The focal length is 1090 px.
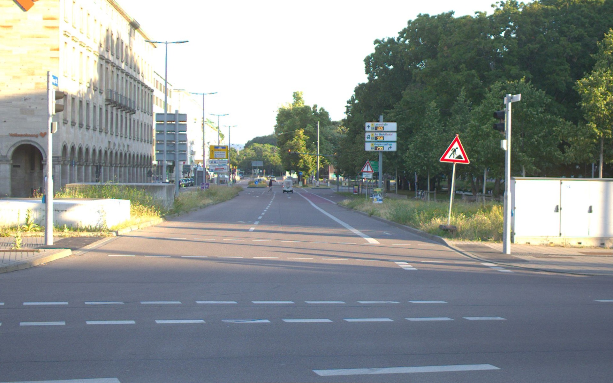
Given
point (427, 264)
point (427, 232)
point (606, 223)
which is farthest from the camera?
point (427, 232)

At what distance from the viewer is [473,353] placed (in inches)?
401

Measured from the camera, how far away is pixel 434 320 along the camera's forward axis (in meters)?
12.9

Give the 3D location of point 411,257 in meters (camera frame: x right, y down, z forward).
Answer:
(2.40, 1.55, 24.55)

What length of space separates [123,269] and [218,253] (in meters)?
4.21

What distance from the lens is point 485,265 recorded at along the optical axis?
75.8ft

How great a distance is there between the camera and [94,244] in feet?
80.6

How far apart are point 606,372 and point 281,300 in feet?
21.0

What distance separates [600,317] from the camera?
1348 centimetres

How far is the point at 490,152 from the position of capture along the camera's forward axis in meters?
41.2

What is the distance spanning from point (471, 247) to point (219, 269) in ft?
32.4

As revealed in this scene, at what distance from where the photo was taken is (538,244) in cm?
2822

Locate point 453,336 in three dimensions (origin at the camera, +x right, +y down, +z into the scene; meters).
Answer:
(1.57, 1.56, 11.50)

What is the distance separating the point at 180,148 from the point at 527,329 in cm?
5276

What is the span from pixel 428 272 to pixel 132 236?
8774 millimetres

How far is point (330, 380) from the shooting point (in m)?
8.75

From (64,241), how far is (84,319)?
13.2 metres

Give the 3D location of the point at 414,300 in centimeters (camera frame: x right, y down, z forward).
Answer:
(154, 157, 1530)

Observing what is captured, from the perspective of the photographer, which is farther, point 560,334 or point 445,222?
point 445,222

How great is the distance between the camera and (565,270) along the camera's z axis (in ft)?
72.7

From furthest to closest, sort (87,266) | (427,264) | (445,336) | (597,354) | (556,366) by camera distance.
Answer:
(427,264), (87,266), (445,336), (597,354), (556,366)

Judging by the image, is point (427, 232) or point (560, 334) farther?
point (427, 232)

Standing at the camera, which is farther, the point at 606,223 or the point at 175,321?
the point at 606,223
